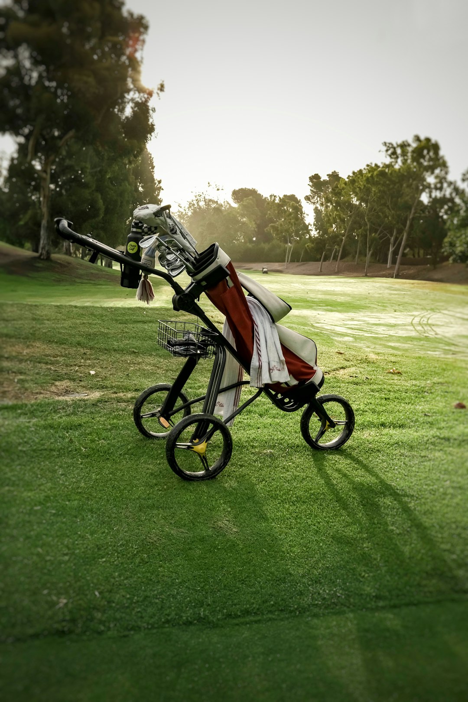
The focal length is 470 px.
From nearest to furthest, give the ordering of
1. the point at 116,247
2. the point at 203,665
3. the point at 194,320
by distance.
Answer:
the point at 203,665
the point at 116,247
the point at 194,320

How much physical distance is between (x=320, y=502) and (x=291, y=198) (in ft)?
7.23

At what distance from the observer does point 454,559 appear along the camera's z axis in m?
2.37

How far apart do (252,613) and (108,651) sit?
0.73m

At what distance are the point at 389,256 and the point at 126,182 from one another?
5.30ft

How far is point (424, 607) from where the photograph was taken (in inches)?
91.7

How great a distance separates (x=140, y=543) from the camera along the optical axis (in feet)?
9.15

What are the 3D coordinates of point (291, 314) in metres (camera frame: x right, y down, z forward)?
(0.66, -0.41, 5.37)

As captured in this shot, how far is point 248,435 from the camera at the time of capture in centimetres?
421

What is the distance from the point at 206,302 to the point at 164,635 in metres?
4.61

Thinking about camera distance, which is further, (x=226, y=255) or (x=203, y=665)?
(x=226, y=255)

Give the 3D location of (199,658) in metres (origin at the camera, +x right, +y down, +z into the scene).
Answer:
(-0.15, 1.38, 2.13)

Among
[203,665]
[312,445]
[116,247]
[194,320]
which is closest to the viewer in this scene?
[203,665]

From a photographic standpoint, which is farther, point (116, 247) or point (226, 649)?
point (116, 247)

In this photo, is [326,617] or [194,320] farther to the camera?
[194,320]

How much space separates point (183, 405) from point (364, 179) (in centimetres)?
212

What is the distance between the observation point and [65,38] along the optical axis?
6.37 feet

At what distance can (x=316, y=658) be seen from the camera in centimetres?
215

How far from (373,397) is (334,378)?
584 mm

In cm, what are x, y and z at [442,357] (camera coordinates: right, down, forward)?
(129, 4, 292)

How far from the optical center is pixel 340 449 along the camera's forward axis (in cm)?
403

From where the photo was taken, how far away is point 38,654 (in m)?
1.99

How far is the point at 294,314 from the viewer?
17.1ft
